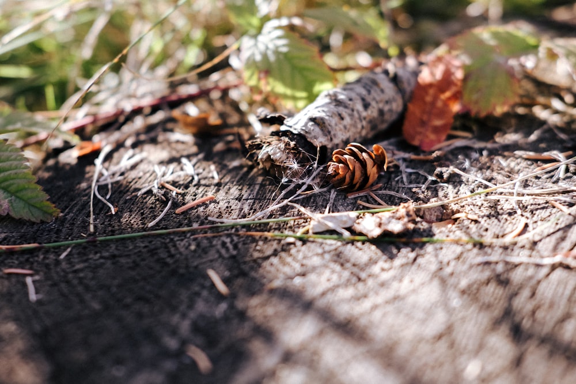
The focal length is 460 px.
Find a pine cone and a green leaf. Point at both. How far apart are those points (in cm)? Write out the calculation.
Pine cone: at (356, 167), depth ≈ 15.3 cm
Green leaf: at (284, 66), depth ≈ 18.7 cm
Offset across the image ≈ 4.9 cm
Depth offset = 18.7 − 15.3 = 3.4 cm
Total distance = √(offset across the image² + depth offset²) = √(4.9² + 3.4²) = 6.0 cm
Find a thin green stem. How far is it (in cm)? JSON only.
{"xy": [356, 239], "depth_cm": 13.7}
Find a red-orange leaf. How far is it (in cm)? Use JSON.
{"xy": [434, 102], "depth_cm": 18.7}
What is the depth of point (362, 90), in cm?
18.1
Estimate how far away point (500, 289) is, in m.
0.121
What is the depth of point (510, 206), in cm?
14.4
